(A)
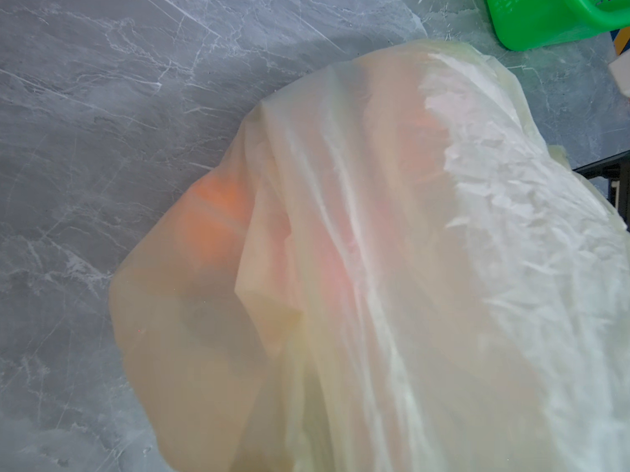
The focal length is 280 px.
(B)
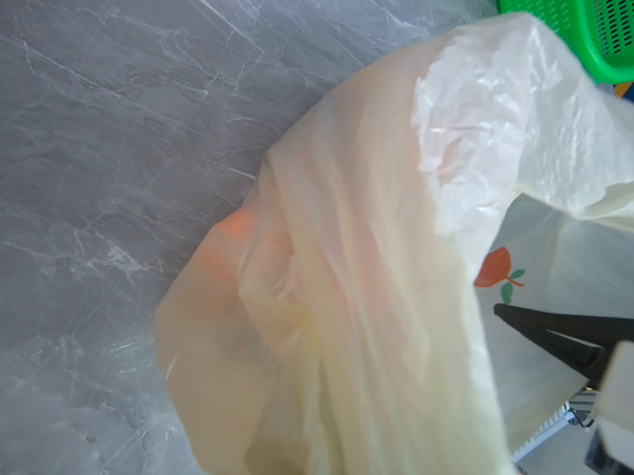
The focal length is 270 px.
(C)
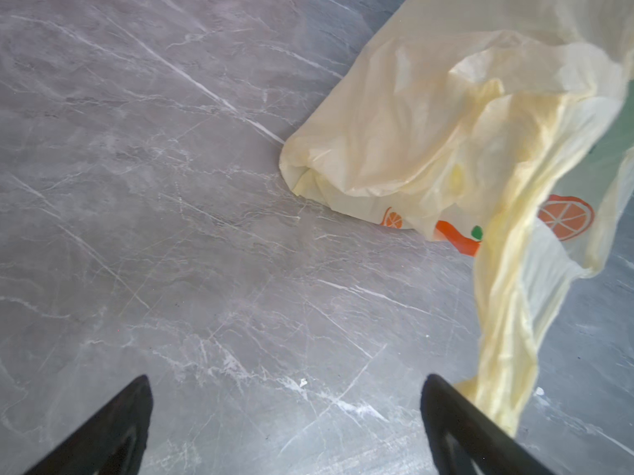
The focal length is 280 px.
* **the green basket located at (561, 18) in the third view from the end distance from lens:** 12 inches
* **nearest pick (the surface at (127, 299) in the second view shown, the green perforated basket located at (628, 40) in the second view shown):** The surface at (127, 299) in the second view shown
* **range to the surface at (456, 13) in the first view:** 14 inches
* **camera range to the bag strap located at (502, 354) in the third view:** 5 inches
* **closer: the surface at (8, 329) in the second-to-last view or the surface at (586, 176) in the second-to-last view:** The surface at (586, 176) in the second-to-last view
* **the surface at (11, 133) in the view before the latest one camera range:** 8 inches
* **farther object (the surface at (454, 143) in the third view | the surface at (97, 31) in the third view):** The surface at (97, 31) in the third view
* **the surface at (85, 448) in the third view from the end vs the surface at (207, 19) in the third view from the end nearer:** The surface at (85, 448) in the third view from the end
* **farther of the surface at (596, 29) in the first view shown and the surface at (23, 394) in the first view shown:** The surface at (596, 29) in the first view shown
